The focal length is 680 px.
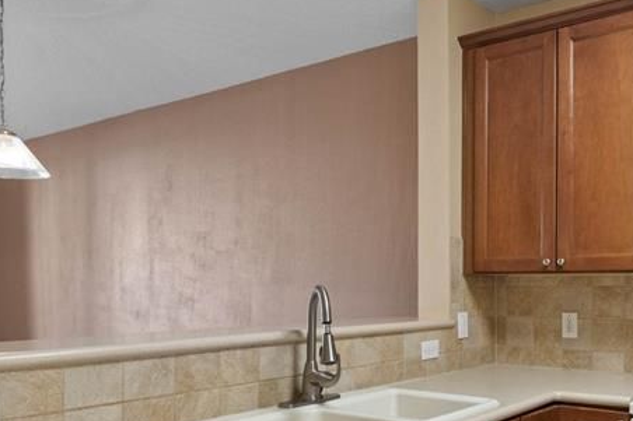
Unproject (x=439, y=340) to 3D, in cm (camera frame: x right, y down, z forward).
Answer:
(51, 54, 276)

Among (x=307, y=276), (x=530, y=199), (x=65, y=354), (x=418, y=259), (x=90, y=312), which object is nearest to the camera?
(x=65, y=354)

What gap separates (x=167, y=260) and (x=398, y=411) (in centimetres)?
318

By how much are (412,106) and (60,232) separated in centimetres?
398

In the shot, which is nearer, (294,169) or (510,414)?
(510,414)

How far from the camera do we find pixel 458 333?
2864 millimetres

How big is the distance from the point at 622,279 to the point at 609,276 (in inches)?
2.2

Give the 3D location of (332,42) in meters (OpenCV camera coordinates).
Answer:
(0.12, -0.89, 3.86)

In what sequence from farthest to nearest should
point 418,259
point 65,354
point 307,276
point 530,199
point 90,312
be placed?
point 90,312 > point 307,276 > point 418,259 > point 530,199 > point 65,354

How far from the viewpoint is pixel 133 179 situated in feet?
18.4

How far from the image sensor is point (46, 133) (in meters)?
6.58

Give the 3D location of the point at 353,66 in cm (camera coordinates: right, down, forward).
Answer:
(23, -80, 398)

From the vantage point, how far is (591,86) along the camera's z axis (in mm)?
2572

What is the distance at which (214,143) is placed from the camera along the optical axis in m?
4.90

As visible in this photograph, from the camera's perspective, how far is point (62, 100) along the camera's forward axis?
213 inches

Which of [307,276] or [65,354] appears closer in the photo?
[65,354]

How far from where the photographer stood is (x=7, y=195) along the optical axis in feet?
23.6

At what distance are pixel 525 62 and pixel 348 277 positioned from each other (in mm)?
1604

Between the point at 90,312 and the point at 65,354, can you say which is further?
the point at 90,312

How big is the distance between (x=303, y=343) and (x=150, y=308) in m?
3.36

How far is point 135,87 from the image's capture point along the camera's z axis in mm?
5013

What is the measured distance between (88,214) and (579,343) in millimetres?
4477

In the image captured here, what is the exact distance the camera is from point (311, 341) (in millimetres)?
2138
